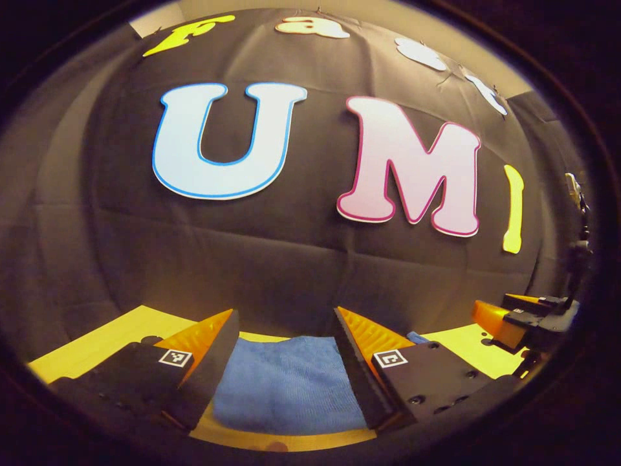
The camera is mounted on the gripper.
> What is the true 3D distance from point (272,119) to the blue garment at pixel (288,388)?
Best guess: 57.8 centimetres.
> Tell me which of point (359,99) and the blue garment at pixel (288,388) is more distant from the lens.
I'd go with point (359,99).
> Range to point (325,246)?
Approximately 37.4 centimetres.
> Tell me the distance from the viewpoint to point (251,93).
I'd say 32.6 centimetres.
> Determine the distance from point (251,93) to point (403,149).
It comes to 33.5 centimetres.
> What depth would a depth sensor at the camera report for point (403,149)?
Close to 35.3 centimetres.
